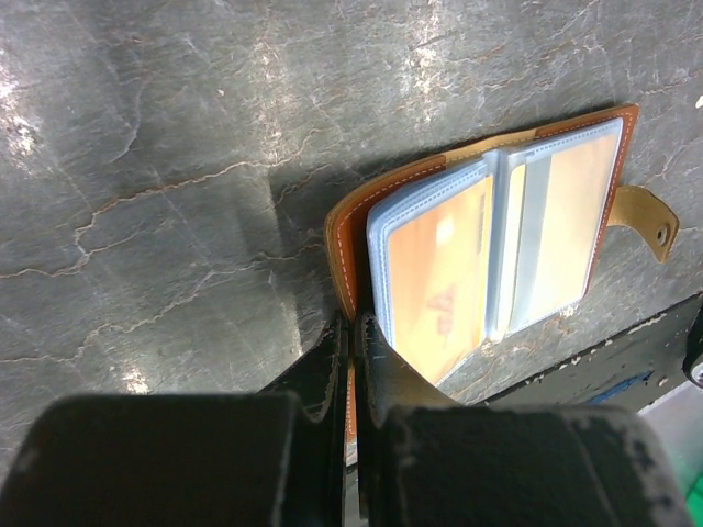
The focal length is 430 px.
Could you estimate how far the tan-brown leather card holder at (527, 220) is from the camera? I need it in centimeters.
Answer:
~17.2 cm.
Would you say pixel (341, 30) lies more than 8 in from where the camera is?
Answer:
No.
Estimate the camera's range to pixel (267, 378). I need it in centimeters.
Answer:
~16.2 cm.
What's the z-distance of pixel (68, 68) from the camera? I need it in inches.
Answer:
~3.7 in.
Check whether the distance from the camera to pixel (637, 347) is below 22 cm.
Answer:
No.
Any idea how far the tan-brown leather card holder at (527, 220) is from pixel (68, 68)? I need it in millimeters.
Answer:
~155 mm.
